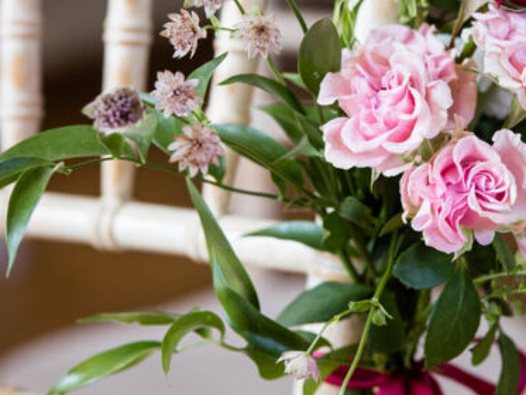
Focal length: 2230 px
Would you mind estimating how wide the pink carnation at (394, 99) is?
2 in.

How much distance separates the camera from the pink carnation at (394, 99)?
30 in.

